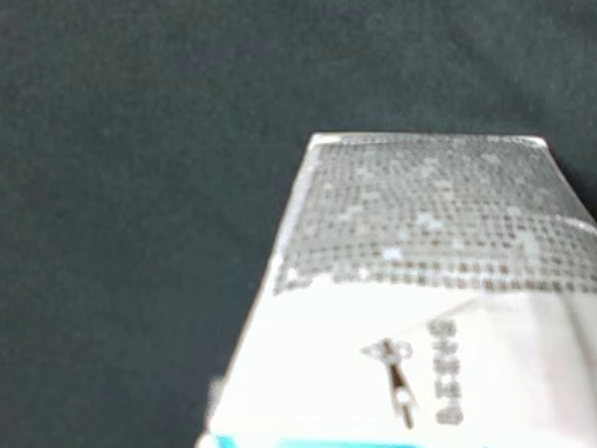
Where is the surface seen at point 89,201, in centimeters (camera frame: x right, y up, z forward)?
(-3.9, 0.4, 18.9)

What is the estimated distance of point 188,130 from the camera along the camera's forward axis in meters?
0.184

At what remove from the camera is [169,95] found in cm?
18.2

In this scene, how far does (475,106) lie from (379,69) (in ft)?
0.062

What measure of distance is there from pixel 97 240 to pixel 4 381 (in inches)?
1.41

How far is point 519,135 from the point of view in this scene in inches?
7.04

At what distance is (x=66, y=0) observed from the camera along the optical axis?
17.9 cm

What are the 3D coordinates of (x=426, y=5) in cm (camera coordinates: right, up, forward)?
(2.3, 3.9, 17.4)

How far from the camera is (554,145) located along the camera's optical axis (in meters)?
0.179

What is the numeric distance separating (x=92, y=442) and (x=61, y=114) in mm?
67

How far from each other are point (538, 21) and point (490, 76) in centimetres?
1.3

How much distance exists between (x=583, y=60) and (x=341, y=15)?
4.5cm

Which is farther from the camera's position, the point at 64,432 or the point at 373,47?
the point at 64,432

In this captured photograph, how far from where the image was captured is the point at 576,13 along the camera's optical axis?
0.566ft

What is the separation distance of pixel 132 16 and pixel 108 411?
0.079m

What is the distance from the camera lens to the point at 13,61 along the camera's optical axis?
182 mm

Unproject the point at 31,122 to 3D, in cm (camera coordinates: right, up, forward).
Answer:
(-4.9, 1.9, 18.5)

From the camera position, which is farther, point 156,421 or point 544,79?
point 156,421

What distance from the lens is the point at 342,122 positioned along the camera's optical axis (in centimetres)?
18.1

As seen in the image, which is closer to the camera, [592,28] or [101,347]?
[592,28]

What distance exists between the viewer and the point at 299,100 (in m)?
0.180
